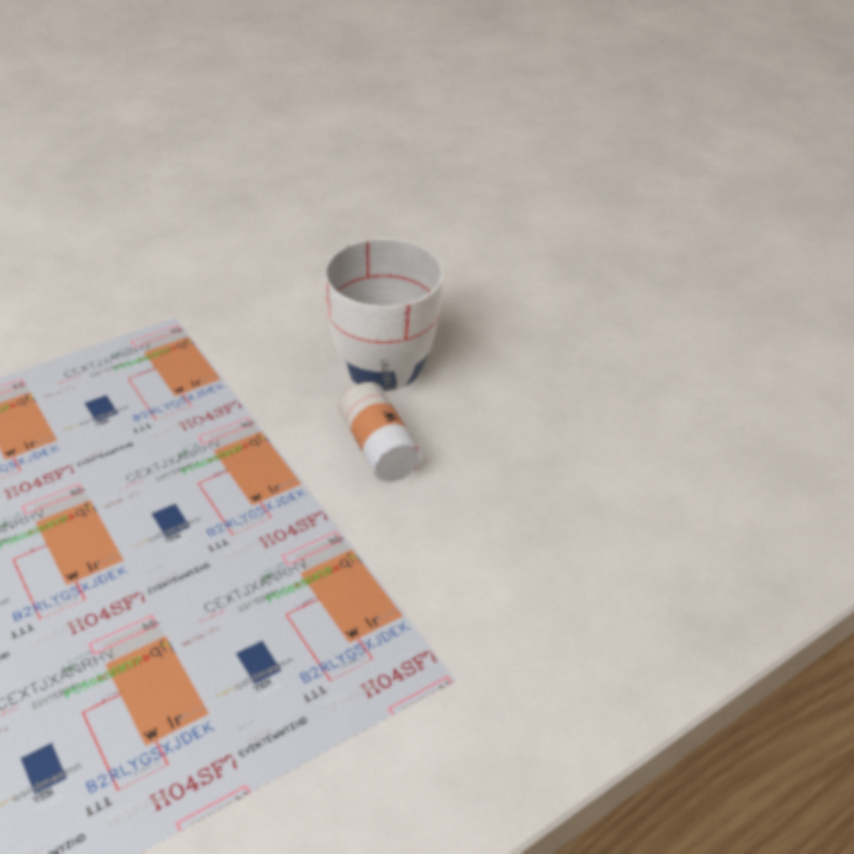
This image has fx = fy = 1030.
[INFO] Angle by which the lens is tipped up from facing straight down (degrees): 47
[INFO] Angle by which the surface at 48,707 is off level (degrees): 0
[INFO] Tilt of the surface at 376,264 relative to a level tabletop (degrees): 87
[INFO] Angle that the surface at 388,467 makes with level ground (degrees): 90
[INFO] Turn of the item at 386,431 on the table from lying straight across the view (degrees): 66
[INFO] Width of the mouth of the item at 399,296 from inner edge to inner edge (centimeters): 6.0
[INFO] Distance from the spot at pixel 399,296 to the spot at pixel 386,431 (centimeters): 10.8
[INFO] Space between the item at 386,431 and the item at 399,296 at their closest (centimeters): 1.3
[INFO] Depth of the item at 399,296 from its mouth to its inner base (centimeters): 5.7
